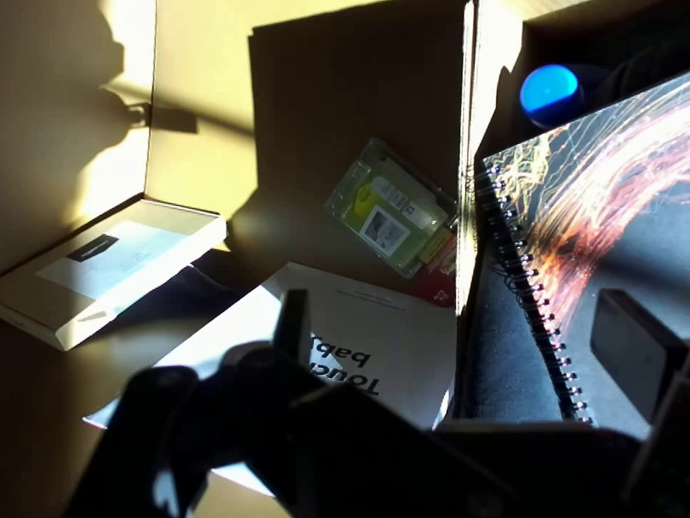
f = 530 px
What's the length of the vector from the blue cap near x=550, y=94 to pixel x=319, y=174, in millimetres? Looks like 354 millimetres.
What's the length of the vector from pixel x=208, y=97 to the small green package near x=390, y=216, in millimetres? Looks like 304 millimetres.
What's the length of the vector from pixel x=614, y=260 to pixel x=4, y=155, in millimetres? Looks like 633 millimetres.
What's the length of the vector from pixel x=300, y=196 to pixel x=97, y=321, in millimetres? Looks like 261 millimetres.
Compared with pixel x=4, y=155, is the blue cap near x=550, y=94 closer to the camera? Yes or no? yes
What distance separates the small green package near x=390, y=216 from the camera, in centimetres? 57.1 centimetres.
